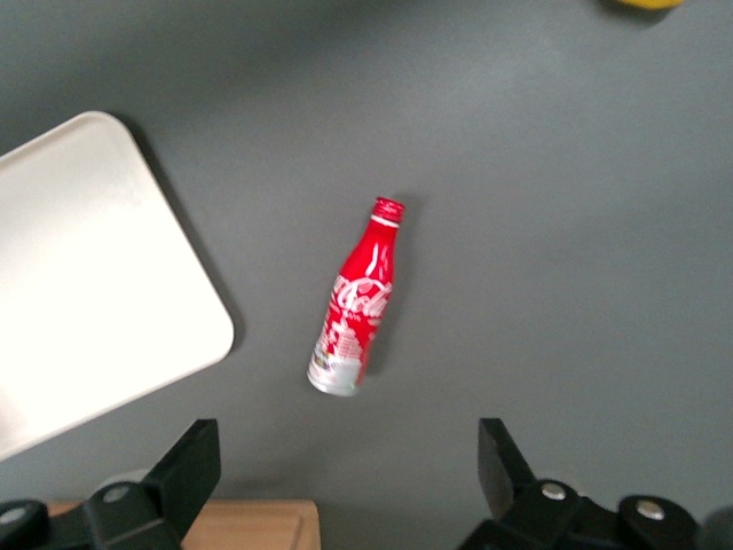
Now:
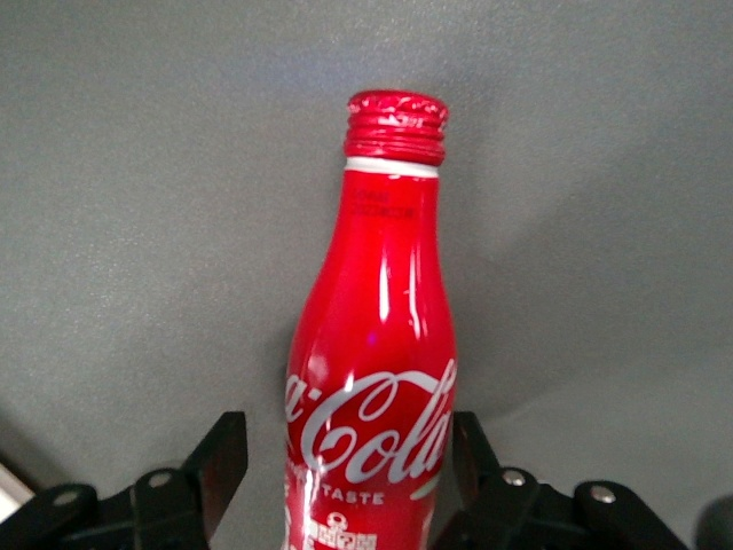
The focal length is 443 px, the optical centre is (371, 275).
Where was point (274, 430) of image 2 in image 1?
[322, 304]
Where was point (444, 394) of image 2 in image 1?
[386, 293]
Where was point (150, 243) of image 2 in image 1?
[295, 225]
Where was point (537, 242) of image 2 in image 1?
[432, 255]
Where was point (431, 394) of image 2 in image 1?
[382, 291]
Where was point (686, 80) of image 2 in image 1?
[492, 211]
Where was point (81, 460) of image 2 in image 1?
[245, 301]
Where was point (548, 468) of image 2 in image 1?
[422, 343]
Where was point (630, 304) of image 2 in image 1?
[462, 285]
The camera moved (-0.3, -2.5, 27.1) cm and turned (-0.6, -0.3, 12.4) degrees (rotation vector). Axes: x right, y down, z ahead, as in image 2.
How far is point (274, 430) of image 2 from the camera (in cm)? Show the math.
In image 1: (322, 304)
Lens distortion: small
Without the rotation = (322, 304) rotated by (0.6, 0.3, -12.4) degrees = (331, 309)
Parallax in y = 309 - 430 = -121 px
Pixels from centre = 309 - 275 = 34 px
Depth = (focal length * move down - pixels from centre * move ahead) / parallax = (443 * (-2.5) - 34 * 27.1) / (-121) = (-1107.5 - 921.4) / (-121) = -2028.9 / (-121) = 16.8 cm
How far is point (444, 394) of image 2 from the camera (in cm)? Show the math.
In image 1: (386, 293)
Lens distortion: small
Without the rotation = (386, 293) rotated by (0.6, 0.3, -12.4) degrees = (391, 285)
Parallax in y = 285 - 394 = -109 px
Pixels from centre = 285 - 275 = 10 px
Depth = (focal length * move down - pixels from centre * move ahead) / parallax = (443 * (-2.5) - 10 * 27.1) / (-109) = (-1107.5 - 271) / (-109) = -1378.5 / (-109) = 12.6 cm
